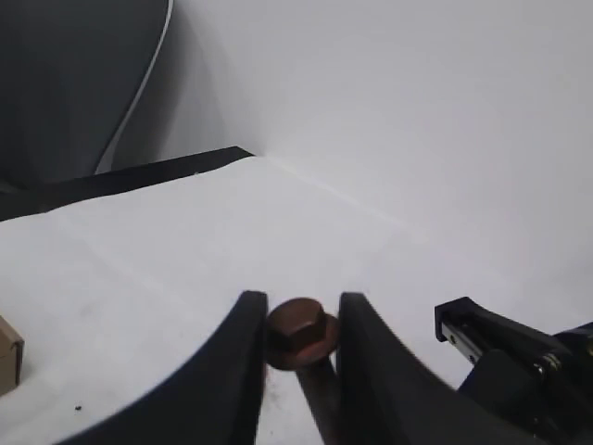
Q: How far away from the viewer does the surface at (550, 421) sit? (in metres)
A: 0.16 metres.
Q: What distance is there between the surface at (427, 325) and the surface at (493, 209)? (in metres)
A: 0.21 metres.
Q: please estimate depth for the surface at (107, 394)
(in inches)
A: 13 inches.
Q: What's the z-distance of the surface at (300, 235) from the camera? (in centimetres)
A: 58 centimetres.
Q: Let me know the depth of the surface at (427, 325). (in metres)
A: 0.48 metres.
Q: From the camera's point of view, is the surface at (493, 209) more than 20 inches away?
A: Yes.
